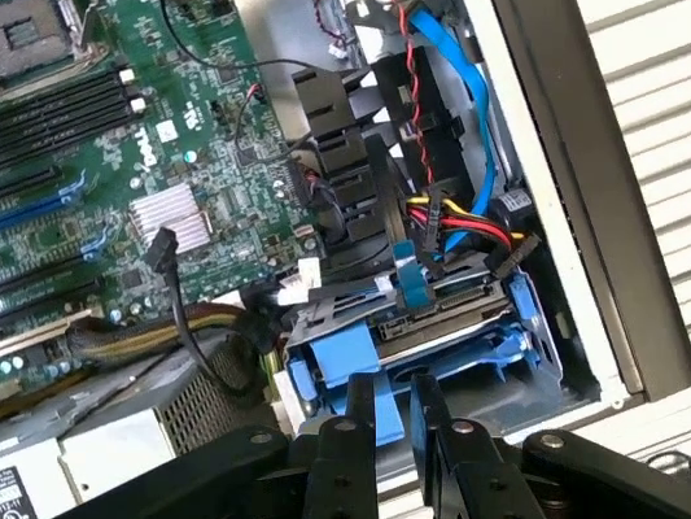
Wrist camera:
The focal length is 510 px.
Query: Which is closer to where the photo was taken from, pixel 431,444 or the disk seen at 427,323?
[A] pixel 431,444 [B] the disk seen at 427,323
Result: A
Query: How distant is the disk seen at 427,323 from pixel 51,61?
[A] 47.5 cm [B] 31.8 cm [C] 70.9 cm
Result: B
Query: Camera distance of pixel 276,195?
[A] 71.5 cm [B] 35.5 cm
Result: B
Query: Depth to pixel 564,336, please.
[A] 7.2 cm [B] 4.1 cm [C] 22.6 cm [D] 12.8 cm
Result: C
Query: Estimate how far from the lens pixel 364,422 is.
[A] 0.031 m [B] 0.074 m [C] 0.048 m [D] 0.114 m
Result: D
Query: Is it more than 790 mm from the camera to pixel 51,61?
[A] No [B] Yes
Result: A
